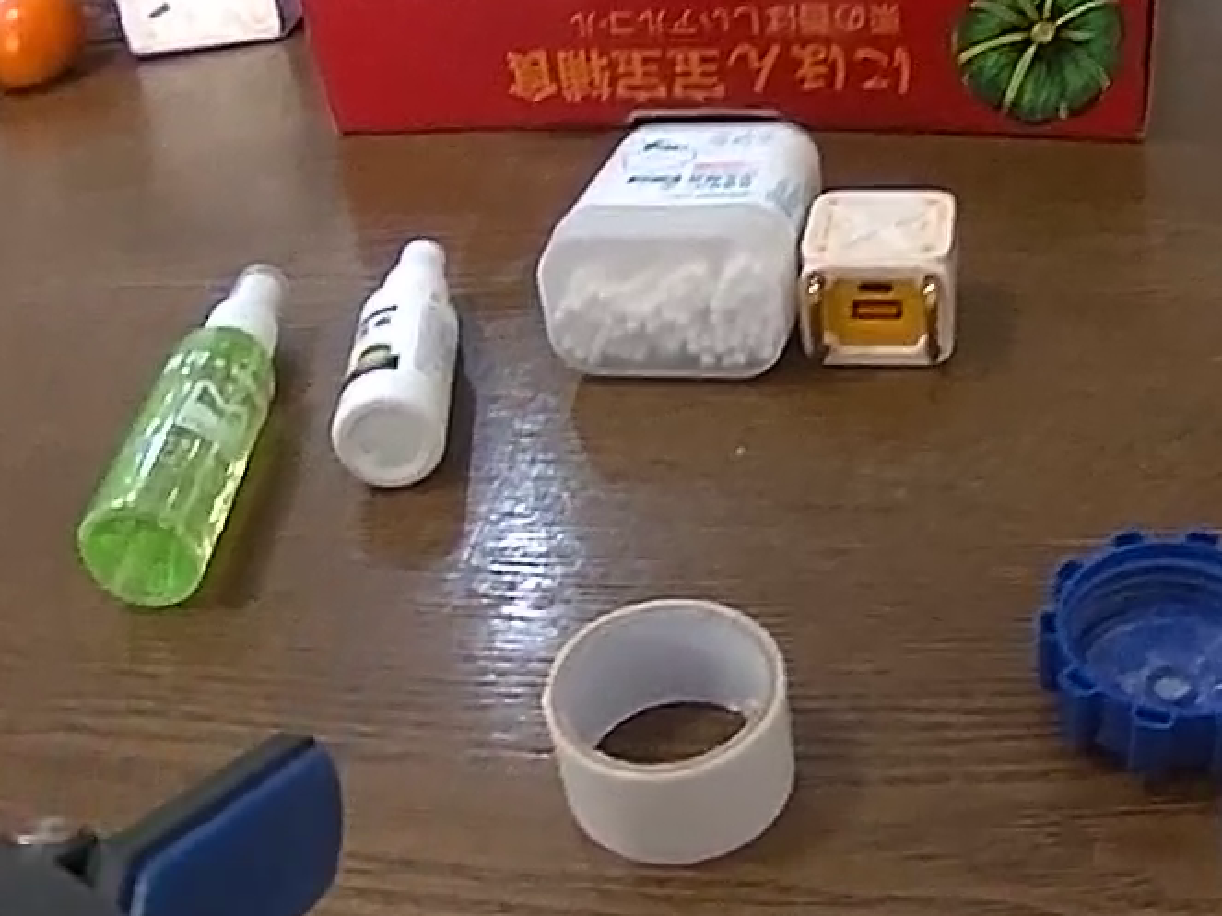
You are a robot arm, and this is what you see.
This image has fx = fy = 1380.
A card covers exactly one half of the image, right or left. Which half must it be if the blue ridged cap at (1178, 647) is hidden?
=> right
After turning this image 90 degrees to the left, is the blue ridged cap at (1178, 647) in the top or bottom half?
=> top
